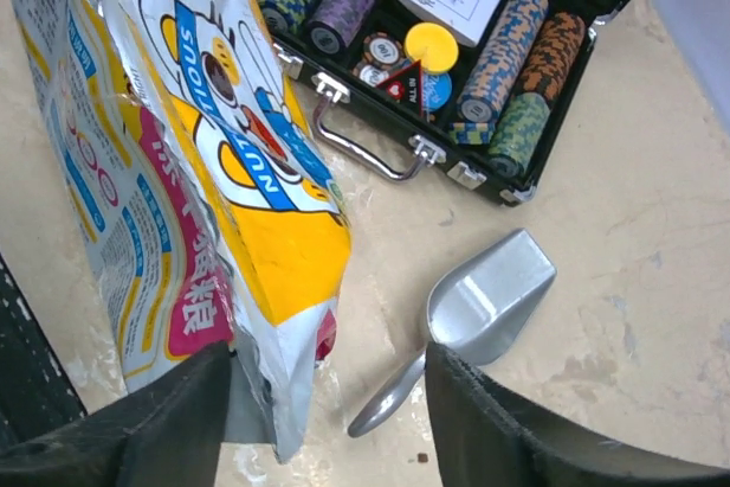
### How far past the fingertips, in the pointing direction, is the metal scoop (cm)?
21.5 cm

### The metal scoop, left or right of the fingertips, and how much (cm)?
right 13.5 cm

